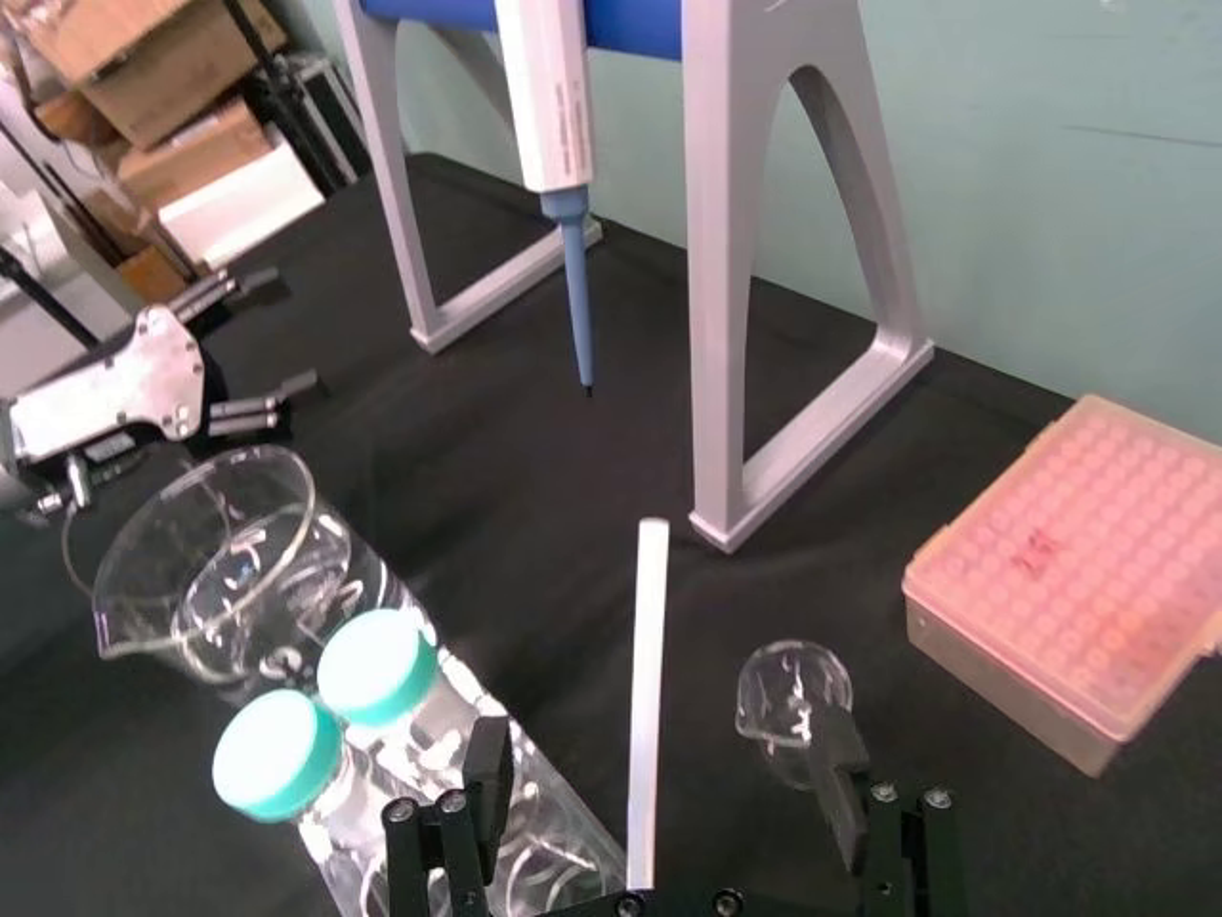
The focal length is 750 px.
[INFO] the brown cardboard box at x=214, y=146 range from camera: 1467 millimetres
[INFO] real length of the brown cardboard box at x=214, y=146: 283 millimetres
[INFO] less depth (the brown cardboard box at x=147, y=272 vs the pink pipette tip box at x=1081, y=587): the pink pipette tip box
